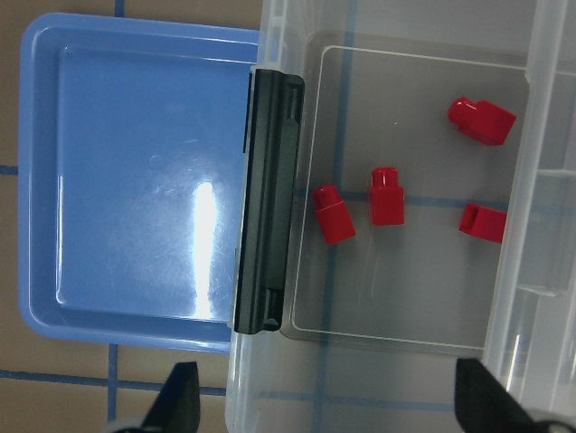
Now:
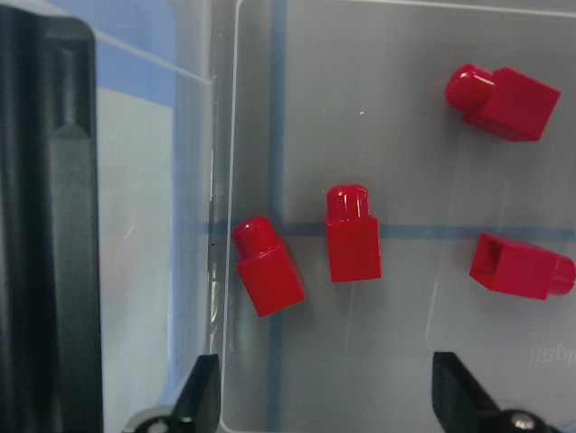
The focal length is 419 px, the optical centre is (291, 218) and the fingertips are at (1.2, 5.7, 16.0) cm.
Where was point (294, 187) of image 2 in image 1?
[349, 168]
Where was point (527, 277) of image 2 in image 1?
[492, 228]
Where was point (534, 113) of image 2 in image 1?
[500, 128]
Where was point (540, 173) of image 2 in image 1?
[504, 166]
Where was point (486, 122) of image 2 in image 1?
[471, 133]
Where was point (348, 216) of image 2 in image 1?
[385, 185]
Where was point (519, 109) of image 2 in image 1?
[491, 125]
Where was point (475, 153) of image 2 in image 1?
[464, 152]
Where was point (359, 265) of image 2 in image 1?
[391, 215]
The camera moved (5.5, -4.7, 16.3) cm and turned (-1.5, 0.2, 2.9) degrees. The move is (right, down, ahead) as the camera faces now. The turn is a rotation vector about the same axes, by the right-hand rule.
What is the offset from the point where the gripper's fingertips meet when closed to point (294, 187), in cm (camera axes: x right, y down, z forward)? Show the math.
In image 1: (349, 168)
Lens distortion: small
Corrected for the turn = (349, 168) rotated by (1.5, -0.2, -2.9) degrees = (345, 154)
Disparity in x = 345 - 294 = 51 px
Pixels from centre = 345 - 291 = 54 px
Depth = (focal length · move right - pixels from centre · move ahead) / disparity = (419 · 5.5 - 54 · 16.3) / 51 = (2304.5 - 880.2) / 51 = 1424.3 / 51 = 27.9 cm
Right of the camera = (x - centre x) · depth / focal length = (294 - 291) · 27.9 / 419 = 0.2 cm
Down from the camera = (y - centre y) · depth / focal length = (187 - 218) · 27.9 / 419 = -2.1 cm
Offset = (right, down, depth) - fingertips = (0.2, -2.1, 27.9) - (1.2, 5.7, 16.0) = (-1.0, -7.8, 11.9) cm
Would closing now pinch that exact spot? no
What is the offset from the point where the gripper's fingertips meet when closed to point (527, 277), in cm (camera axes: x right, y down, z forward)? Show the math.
In image 1: (492, 228)
Lens distortion: small
Corrected for the turn = (492, 228) rotated by (1.5, -0.2, -2.9) degrees = (490, 207)
Disparity in y = 207 - 277 = -70 px
Pixels from centre = 207 - 218 = -11 px
Depth = (focal length · move down - pixels from centre · move ahead) / disparity = (419 · (-4.7) - (-11) · 16.3) / (-70) = (-1969.3 - (-179.3)) / (-70) = -1790 / (-70) = 25.6 cm
Right of the camera = (x - centre x) · depth / focal length = (527 - 291) · 25.6 / 419 = 14.4 cm
Down from the camera = (y - centre y) · depth / focal length = (277 - 218) · 25.6 / 419 = 3.6 cm
Offset = (right, down, depth) - fingertips = (14.4, 3.6, 25.6) - (1.2, 5.7, 16.0) = (13.2, -2.1, 9.6) cm
Would closing now pinch that exact spot? no
